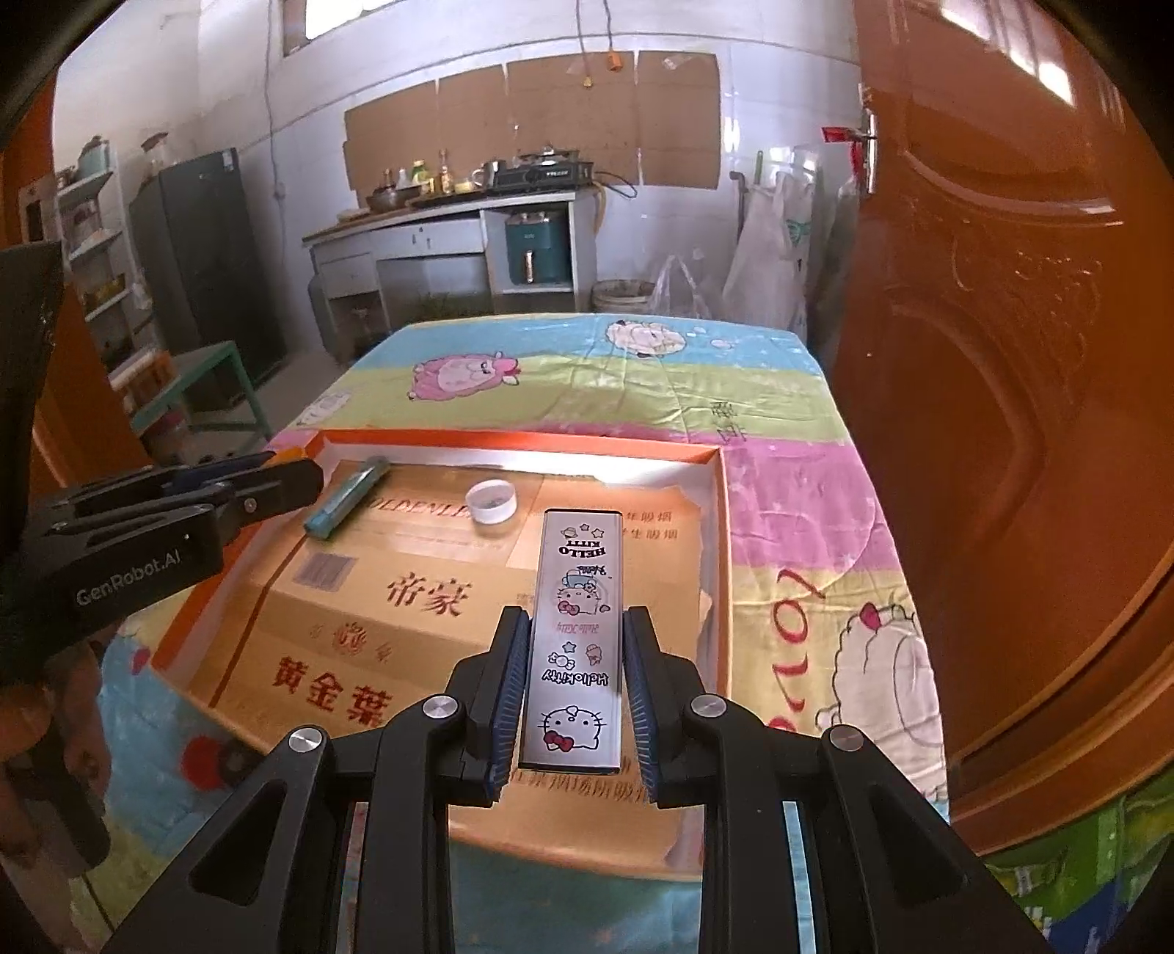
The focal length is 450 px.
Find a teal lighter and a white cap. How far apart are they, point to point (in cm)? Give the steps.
Teal lighter: at (320, 525), depth ≈ 25.9 cm
White cap: at (491, 501), depth ≈ 27.2 cm
Gap across the image ≈ 11.5 cm
Depth gap = 27.2 - 25.9 = 1.3 cm
Straight-line distance = sqrt(gap across the image^2 + depth gap^2) = sqrt(11.5^2 + 1.3^2) = 11.6 cm
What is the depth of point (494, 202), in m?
1.28
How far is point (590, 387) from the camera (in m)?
0.39
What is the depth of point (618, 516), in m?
0.14
